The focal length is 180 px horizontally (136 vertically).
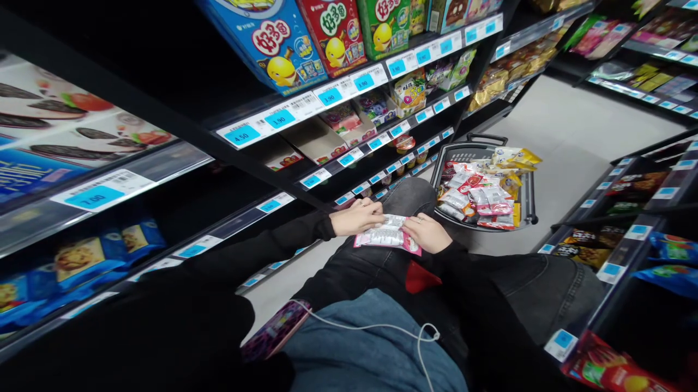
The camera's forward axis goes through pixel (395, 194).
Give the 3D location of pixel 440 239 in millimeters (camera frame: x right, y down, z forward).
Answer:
(86, 115, 338)

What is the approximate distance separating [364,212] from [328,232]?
0.08 metres

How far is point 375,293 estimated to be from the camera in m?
0.30

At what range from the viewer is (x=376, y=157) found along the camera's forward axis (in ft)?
2.59

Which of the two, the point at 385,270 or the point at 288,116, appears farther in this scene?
the point at 385,270

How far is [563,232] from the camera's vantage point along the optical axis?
88.1 centimetres

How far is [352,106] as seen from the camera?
485 millimetres

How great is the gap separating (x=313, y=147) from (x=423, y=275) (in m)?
0.55

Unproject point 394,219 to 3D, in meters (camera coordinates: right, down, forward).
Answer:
(-0.004, 0.071, 0.370)

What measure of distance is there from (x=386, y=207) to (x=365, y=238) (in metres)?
0.11

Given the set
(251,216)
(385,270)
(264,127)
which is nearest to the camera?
(264,127)

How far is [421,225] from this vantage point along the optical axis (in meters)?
0.35

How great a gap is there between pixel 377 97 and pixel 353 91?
212 mm

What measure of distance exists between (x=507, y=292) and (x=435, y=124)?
0.76 metres

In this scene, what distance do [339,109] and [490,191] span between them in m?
0.58

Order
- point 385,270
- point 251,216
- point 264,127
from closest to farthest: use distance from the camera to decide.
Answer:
point 264,127 < point 385,270 < point 251,216

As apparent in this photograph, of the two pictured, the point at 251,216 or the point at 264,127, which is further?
the point at 251,216

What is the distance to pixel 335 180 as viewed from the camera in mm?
734

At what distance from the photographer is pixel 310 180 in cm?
48.2

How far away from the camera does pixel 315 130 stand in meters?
0.56

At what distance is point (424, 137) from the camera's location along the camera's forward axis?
2.551 ft

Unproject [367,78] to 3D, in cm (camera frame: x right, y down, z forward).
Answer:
(-5.5, -29.5, 33.5)
